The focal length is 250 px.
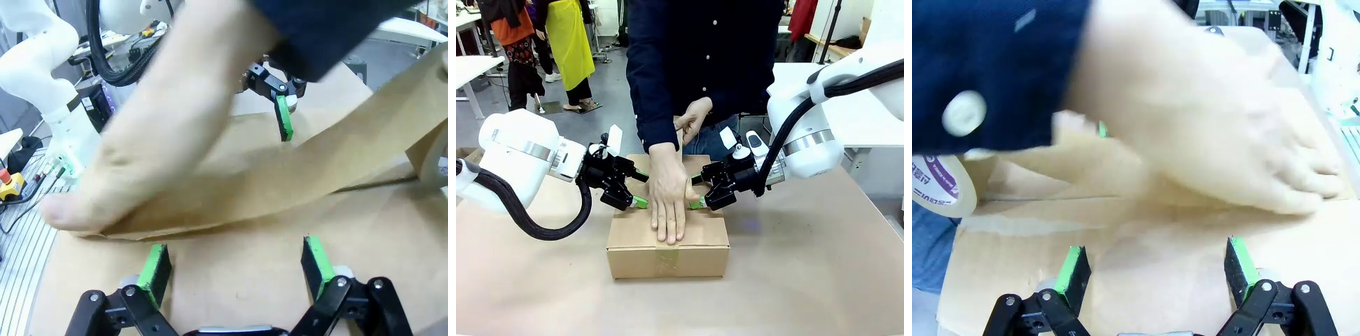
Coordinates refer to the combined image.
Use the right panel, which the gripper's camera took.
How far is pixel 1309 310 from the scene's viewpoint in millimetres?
66

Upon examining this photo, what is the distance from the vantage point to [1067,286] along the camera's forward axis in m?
0.11

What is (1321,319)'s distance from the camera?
0.199 feet

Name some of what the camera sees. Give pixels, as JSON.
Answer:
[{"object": "tape roll", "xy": [940, 185]}]
